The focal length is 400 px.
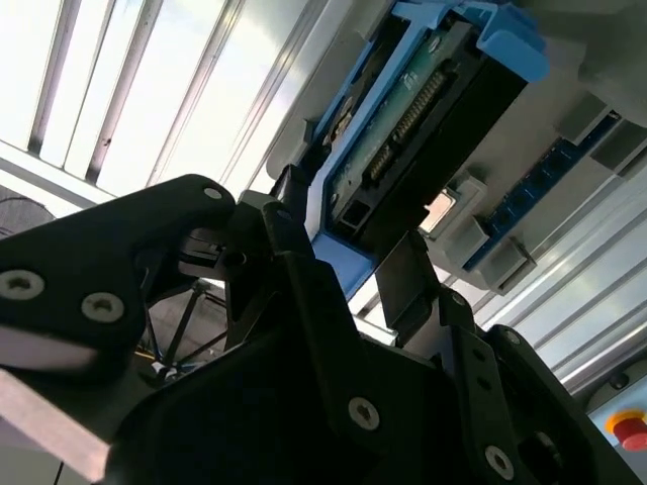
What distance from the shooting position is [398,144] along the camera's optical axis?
4.52 inches

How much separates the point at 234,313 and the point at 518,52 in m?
0.093

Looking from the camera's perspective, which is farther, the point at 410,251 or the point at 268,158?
the point at 268,158

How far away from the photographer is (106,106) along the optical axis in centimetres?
26.1

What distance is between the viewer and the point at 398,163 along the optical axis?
11.7 cm

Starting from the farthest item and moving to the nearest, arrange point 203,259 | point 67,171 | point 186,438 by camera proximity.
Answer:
point 67,171 > point 203,259 > point 186,438

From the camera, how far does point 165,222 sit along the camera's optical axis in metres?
0.087

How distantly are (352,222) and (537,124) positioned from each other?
0.195 meters

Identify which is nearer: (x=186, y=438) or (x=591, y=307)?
(x=186, y=438)

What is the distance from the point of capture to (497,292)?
0.300 meters

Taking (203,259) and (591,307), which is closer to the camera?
(203,259)

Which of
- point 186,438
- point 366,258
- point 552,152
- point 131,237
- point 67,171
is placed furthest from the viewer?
point 67,171

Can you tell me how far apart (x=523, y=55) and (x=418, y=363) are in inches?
2.94

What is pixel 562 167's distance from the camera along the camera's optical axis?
248mm

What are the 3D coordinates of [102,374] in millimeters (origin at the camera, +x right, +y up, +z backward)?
(-34, -21, -62)

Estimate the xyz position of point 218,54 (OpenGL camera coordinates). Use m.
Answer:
(-0.063, 0.114, -0.244)

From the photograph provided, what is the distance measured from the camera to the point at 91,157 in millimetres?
280

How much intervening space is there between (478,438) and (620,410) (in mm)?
398

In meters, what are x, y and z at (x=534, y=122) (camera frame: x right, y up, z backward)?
(0.136, 0.075, -0.254)

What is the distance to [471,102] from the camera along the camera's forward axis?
0.106 meters

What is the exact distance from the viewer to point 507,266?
293 millimetres

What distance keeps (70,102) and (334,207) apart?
227mm
